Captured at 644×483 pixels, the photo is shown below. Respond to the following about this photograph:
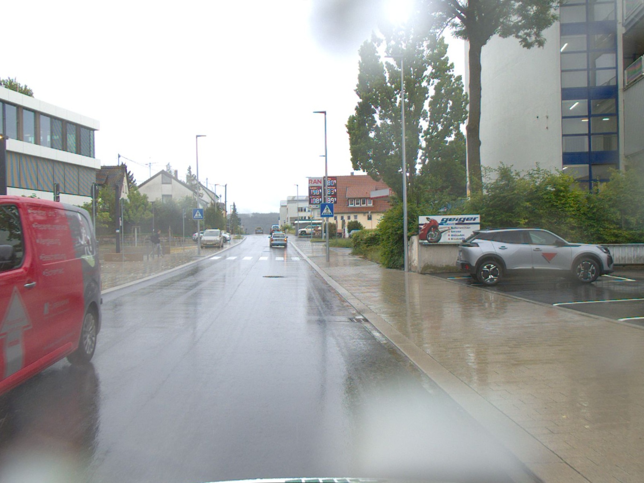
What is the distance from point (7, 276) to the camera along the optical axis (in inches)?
211

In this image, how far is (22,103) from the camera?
194 ft

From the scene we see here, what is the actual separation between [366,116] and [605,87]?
12241 millimetres

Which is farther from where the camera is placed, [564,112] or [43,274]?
[564,112]

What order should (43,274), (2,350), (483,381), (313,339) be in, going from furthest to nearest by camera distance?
(313,339) > (483,381) > (43,274) > (2,350)

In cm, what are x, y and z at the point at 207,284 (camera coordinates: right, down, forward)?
(-809, 291, 4555)

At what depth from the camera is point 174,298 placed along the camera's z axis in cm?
4493

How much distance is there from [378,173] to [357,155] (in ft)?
11.2

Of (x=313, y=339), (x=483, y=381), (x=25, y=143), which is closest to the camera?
(x=483, y=381)

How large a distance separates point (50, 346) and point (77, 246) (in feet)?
4.45

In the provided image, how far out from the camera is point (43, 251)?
5893 mm

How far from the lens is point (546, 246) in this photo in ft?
59.8

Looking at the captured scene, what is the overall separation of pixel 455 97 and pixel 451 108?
2.16 ft

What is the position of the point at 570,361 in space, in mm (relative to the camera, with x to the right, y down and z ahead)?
(2905, 1337, 7716)

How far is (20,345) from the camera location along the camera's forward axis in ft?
18.1

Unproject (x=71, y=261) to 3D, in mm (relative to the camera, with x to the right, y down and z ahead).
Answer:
(-2660, 203, 6833)

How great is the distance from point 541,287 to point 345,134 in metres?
19.2

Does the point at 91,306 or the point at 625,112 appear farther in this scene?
the point at 625,112

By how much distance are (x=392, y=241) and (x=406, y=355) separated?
1894 cm

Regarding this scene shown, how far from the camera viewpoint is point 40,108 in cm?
6207

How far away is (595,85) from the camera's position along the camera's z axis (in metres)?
31.9

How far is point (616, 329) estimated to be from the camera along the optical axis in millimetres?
9823

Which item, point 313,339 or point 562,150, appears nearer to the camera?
point 562,150
